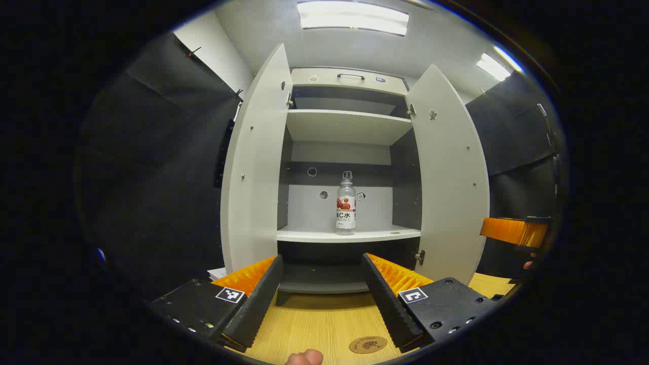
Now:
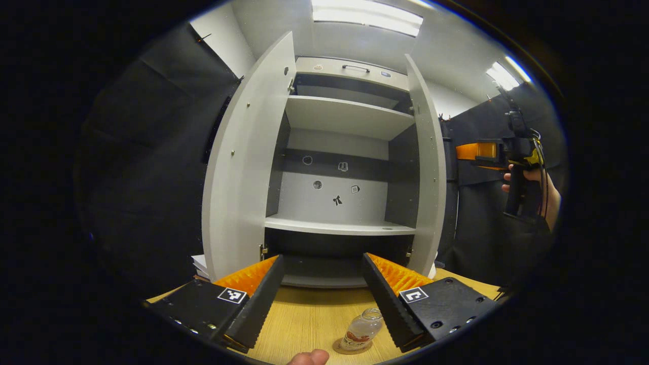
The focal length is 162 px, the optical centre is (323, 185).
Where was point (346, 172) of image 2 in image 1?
[351, 180]
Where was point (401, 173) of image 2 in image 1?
[404, 177]
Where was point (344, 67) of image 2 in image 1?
[338, 76]
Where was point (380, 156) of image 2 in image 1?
[382, 161]
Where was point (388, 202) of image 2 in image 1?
[394, 206]
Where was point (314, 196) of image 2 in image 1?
[322, 207]
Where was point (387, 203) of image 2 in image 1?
[393, 207]
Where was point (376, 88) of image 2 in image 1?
[372, 95]
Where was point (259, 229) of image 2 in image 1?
[272, 243]
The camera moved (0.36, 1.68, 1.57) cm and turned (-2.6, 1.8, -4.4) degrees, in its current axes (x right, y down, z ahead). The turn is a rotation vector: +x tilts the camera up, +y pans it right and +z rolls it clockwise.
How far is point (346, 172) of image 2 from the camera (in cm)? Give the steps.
Same point in image 1: (351, 180)
Lens distortion: small
With the camera's turn undone = (351, 180) rotated by (2.6, -1.8, 4.4) degrees = (346, 175)
Disparity in y = 175 − 172 = 3 px, too small to triangulate
Depth by eye ≈ 68.7 cm
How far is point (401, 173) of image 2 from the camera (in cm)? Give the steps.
Same point in image 1: (404, 177)
Lens distortion: too large to triangulate
Depth by eye ≈ 58.1 cm
